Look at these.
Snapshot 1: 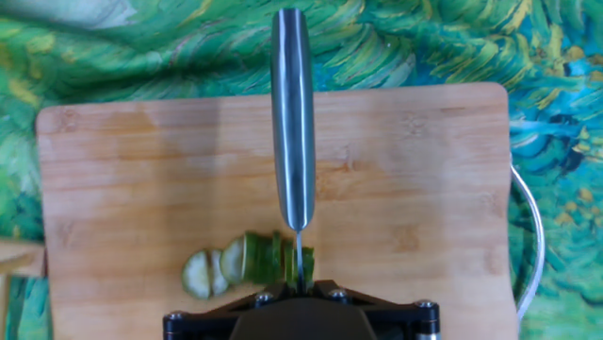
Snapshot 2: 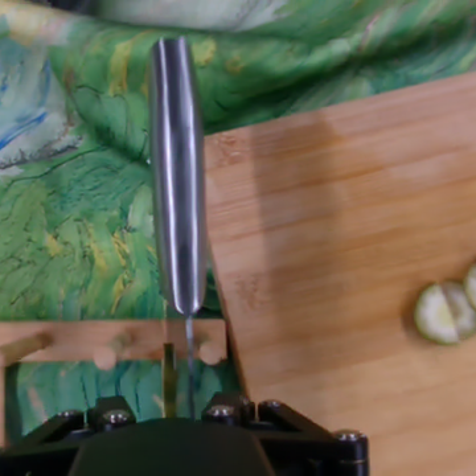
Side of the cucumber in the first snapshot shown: left.
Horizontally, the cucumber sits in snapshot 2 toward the right.
